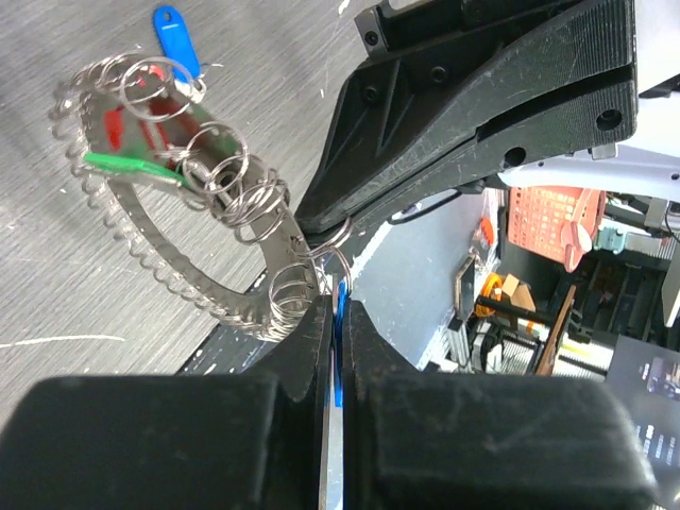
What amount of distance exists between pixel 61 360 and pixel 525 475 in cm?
32.7

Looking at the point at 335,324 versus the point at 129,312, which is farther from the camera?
the point at 129,312

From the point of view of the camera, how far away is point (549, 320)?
3395mm

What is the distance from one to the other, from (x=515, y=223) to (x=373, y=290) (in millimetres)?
602

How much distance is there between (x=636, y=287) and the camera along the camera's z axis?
4.437m

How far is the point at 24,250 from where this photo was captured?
24.7cm

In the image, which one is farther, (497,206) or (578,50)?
(497,206)

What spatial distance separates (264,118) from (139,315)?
193 millimetres

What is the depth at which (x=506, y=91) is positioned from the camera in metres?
0.136

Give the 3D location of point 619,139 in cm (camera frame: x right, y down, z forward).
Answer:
(9.8, -4.1, 14.5)

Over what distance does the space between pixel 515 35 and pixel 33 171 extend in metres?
0.261

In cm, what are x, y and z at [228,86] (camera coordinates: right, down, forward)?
(-8.8, -13.5, 32.9)

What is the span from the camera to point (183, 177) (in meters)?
0.144

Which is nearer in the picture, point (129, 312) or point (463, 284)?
point (129, 312)

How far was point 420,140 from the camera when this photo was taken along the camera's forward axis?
138 millimetres

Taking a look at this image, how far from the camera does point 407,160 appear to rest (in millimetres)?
139

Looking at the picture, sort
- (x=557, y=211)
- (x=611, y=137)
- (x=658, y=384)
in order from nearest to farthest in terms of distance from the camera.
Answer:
(x=611, y=137) → (x=557, y=211) → (x=658, y=384)

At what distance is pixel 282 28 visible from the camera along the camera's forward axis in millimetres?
355

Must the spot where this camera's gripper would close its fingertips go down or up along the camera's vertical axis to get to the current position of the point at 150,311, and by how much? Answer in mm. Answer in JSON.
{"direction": "down", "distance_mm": 26}

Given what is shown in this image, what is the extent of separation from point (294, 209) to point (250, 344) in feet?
0.473

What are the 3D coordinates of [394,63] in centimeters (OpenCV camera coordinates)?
(2.1, -7.7, 16.4)

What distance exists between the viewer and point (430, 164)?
14.4 cm

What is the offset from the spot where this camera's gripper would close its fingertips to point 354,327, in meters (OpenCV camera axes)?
(0.006, 0.001, -0.042)

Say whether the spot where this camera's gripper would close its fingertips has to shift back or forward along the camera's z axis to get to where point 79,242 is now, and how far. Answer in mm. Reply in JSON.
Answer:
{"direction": "forward", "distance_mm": 121}

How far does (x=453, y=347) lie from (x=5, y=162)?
2.844 ft

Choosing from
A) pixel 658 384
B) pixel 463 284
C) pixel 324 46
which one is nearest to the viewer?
pixel 324 46

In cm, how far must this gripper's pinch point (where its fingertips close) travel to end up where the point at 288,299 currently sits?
1.7
